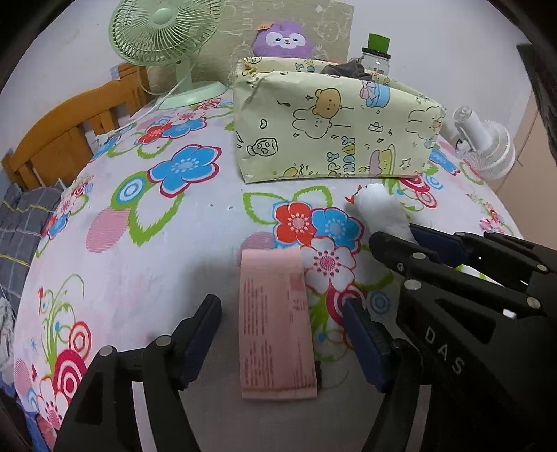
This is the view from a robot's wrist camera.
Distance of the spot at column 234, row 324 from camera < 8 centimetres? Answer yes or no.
no

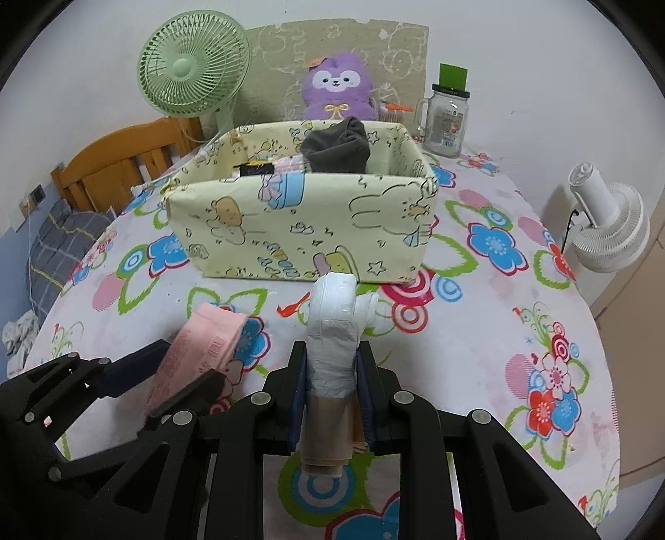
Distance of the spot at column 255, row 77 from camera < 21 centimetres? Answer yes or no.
no

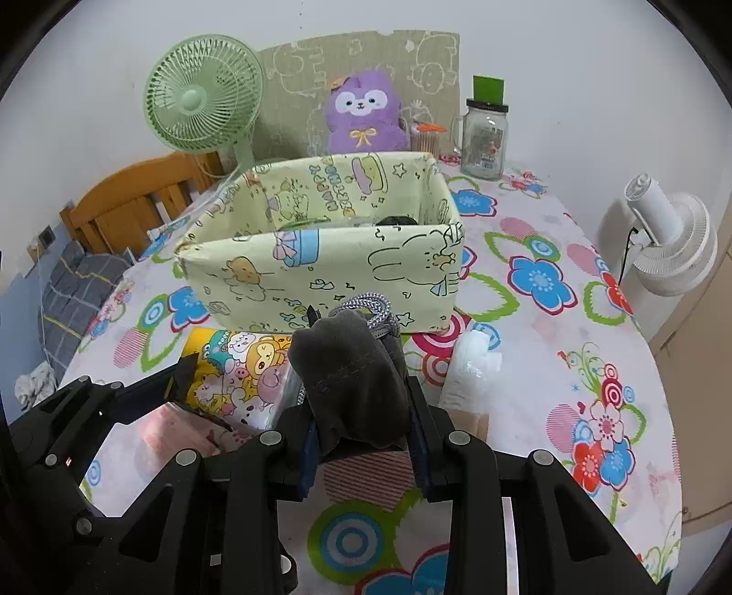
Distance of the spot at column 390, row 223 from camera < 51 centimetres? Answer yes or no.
yes

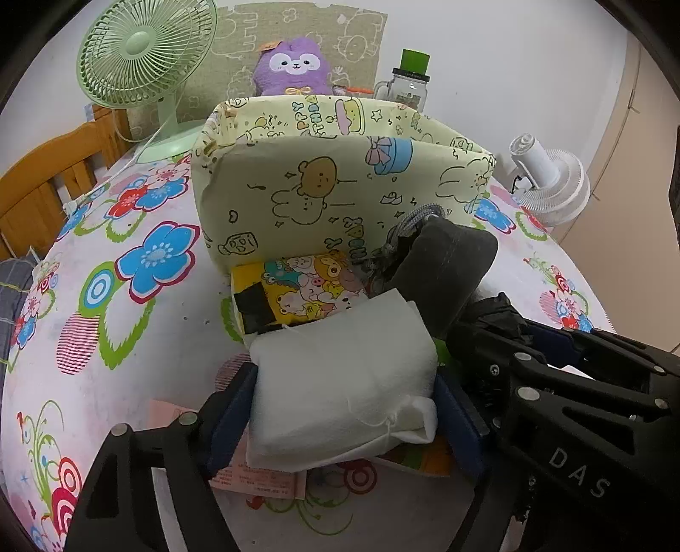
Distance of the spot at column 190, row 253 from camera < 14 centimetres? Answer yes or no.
no

